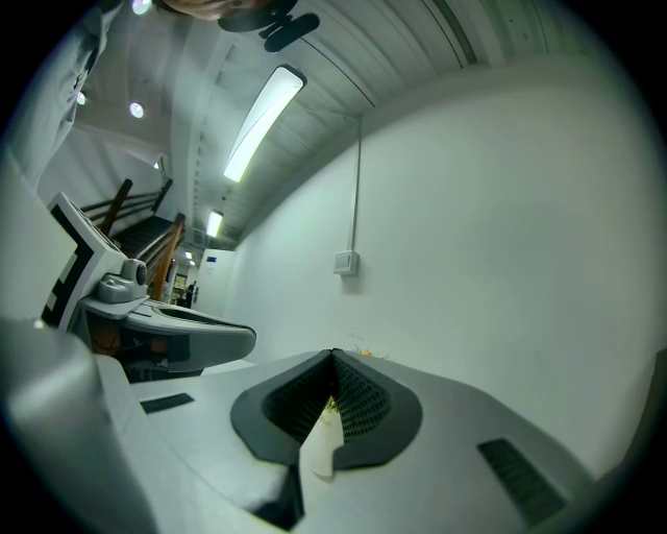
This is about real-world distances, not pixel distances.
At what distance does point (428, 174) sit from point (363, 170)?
367 mm

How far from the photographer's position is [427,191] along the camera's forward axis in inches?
18.31

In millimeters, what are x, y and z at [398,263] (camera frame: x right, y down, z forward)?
(196, -9, 478)

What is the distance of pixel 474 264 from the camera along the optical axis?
32.2 centimetres

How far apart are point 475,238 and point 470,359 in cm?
29.9

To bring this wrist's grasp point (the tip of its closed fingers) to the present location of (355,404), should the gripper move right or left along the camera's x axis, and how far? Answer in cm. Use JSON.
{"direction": "right", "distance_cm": 1.9}

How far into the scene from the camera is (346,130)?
3.449ft

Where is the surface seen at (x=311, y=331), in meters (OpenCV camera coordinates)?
(-0.111, 0.288, 0.668)

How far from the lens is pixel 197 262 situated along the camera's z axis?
504.7cm

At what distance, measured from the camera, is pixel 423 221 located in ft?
1.484

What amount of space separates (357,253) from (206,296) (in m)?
3.298

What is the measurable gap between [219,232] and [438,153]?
12.509 ft

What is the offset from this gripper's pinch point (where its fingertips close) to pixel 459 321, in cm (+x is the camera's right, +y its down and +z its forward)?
(30.3, 8.1, 20.7)

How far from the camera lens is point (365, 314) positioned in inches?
20.02

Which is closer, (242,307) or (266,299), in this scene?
(266,299)

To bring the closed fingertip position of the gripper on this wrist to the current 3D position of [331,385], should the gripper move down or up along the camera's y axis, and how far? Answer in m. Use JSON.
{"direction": "down", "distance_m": 0.033}

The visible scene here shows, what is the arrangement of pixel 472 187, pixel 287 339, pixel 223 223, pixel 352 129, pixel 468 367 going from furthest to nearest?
1. pixel 223 223
2. pixel 352 129
3. pixel 287 339
4. pixel 472 187
5. pixel 468 367

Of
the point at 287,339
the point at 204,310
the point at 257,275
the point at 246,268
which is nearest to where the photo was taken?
the point at 287,339

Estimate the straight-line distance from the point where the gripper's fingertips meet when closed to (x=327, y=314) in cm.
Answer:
54.2

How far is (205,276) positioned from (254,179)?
222.6 centimetres

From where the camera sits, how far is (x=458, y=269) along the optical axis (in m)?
0.350

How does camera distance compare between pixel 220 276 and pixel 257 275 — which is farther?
pixel 220 276

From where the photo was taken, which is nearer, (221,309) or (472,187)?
(472,187)

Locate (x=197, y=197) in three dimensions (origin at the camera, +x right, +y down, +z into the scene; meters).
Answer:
(-2.282, -1.129, 1.996)

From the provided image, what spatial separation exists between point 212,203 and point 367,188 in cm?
276.6

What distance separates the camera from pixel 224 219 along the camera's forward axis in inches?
103.13

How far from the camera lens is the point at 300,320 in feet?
2.438
